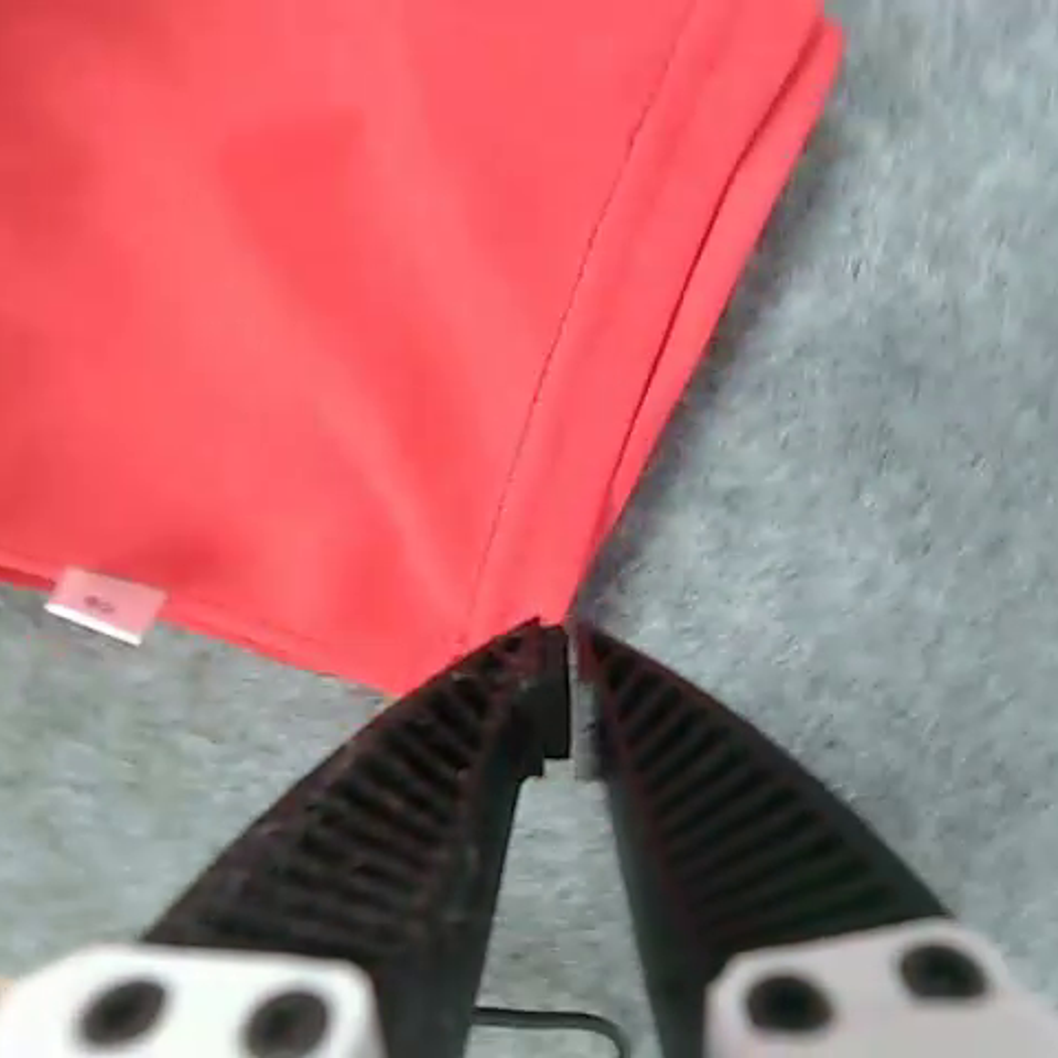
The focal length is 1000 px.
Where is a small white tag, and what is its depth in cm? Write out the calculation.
Location: (106, 602)
Edge pixels: (55, 584), (154, 621)
Size in pixels = sqrt((154 - 55)^2 + (621 - 584)^2) = 106 px
Physical size: about 2.0 cm
Distance = focal length * physical size / size in pixels = 1000 * 2.0 / 106 = 18.9 cm
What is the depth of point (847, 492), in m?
0.214
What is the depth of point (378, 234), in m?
0.183
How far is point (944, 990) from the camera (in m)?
0.078
